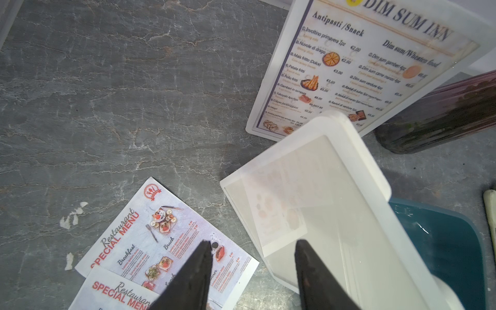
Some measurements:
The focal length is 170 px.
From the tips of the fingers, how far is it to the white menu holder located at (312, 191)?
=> My estimate: 0.06 metres.
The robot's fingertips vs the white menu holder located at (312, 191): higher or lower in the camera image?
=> In the camera image, the robot's fingertips appear lower than the white menu holder located at (312, 191).
